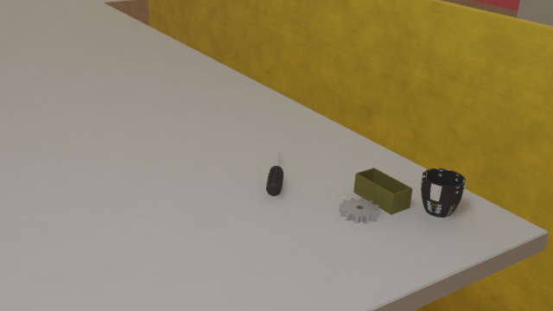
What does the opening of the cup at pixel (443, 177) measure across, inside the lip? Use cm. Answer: 4.8
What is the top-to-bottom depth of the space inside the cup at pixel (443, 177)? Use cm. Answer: 4.6
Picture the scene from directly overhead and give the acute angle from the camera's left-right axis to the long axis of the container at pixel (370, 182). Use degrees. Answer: 55
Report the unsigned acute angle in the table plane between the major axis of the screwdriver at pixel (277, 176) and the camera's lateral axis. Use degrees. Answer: 86
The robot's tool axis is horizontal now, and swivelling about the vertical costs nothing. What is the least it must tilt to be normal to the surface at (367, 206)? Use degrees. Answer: 90
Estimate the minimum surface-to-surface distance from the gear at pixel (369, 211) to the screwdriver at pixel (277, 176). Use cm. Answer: 8.2
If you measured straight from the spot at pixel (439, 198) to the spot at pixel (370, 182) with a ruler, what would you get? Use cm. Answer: 9.3
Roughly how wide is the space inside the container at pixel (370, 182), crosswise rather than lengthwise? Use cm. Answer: 3.2
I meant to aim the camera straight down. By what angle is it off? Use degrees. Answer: 66
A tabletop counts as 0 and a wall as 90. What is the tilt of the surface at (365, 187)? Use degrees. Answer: 90
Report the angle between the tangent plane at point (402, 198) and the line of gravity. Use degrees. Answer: 0
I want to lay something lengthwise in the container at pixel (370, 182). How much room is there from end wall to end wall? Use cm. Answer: 7.0
